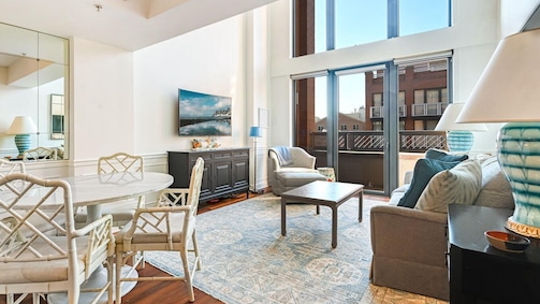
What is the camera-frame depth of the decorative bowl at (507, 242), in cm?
93.3
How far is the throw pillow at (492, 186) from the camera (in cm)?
166.2
